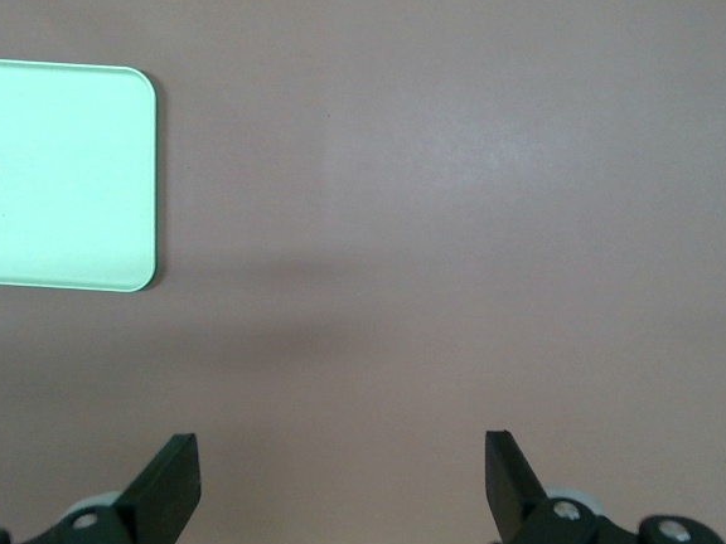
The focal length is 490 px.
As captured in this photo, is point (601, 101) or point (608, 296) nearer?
point (601, 101)

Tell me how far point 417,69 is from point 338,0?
119mm

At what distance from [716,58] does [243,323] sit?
0.638 metres

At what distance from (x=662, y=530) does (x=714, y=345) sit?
24.61 inches

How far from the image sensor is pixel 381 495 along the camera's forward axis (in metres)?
0.644

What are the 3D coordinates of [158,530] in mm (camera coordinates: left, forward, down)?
(51, 124, 65)

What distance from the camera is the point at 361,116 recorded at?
1.864 ft

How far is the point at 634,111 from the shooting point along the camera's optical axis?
55.2cm

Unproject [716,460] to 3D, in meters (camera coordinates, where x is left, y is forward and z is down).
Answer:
(-0.454, 0.615, 0.242)

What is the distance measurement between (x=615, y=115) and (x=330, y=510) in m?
0.610

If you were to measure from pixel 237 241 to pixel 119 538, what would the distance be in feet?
1.697

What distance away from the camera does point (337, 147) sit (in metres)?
0.575

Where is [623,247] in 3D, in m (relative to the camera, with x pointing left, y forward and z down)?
(-0.314, 0.577, -0.030)

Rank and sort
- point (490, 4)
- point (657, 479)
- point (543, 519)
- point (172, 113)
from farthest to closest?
point (657, 479), point (172, 113), point (490, 4), point (543, 519)

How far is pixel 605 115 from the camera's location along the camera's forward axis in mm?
554

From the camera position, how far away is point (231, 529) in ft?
2.173

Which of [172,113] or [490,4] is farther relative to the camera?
[172,113]

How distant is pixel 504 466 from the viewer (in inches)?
4.90

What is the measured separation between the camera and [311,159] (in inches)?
22.79

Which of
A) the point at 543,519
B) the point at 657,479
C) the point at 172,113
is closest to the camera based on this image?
the point at 543,519

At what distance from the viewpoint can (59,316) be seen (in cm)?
62.5

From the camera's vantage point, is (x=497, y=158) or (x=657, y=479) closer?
(x=497, y=158)

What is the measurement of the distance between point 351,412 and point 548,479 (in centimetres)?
27.2
